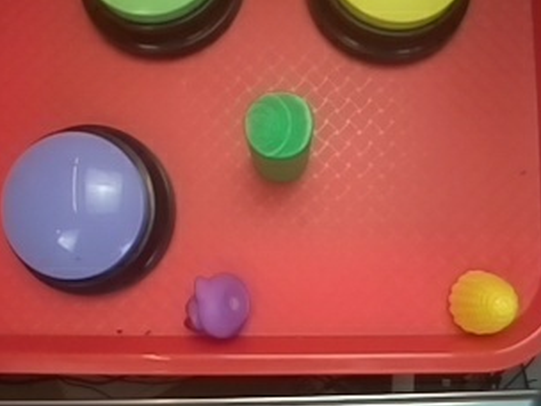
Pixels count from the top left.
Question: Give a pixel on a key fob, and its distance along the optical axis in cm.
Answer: No key fob in this image

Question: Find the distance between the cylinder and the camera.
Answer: 24.9cm

